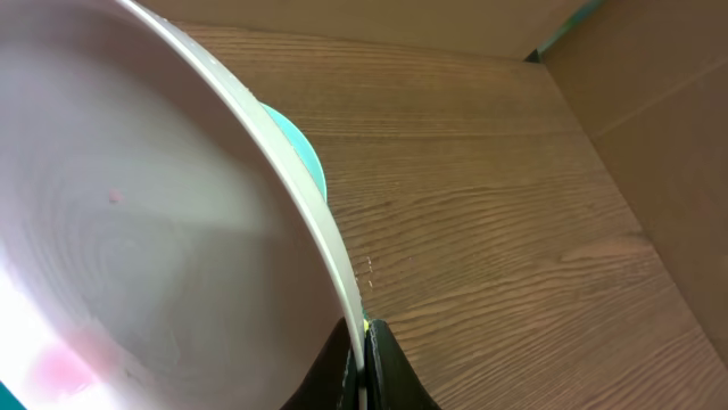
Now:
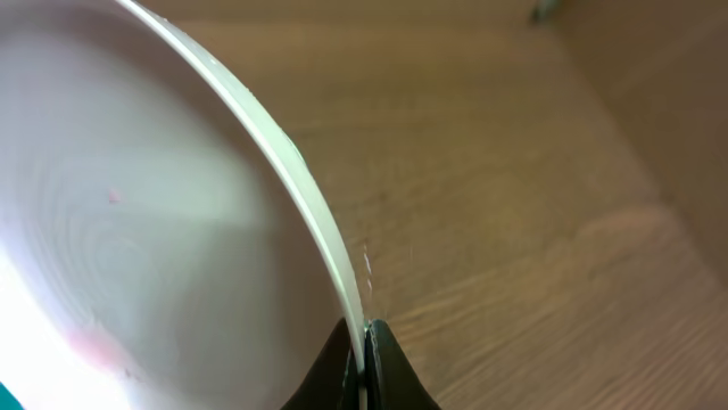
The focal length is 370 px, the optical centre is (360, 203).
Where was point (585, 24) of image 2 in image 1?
[577, 67]
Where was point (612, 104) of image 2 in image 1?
[600, 141]
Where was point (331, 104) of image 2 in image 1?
[343, 116]
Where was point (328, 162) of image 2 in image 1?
[337, 168]
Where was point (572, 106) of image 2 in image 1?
[564, 140]
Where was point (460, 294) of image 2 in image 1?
[453, 302]
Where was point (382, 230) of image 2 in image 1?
[384, 235]
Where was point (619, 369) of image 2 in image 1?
[600, 387]
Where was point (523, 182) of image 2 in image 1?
[516, 204]
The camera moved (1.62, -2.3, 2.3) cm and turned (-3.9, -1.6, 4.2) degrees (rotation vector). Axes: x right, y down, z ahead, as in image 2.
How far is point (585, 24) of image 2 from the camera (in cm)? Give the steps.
Match in image 1: (577, 67)
Lens distortion: small
With the camera's turn undone = (577, 67) rotated by (3.9, 1.6, -4.2) degrees = (586, 18)
Disparity in y = 18 − 24 = -6 px, too small to triangulate
Depth by eye ≈ 66.0 cm
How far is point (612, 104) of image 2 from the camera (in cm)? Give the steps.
Match in image 1: (600, 141)
Lens distortion: small
With the camera's turn undone = (600, 141) rotated by (3.9, 1.6, -4.2) degrees = (613, 95)
Disparity in y = 95 − 104 = -9 px, too small to triangulate
Depth by eye ≈ 65.1 cm
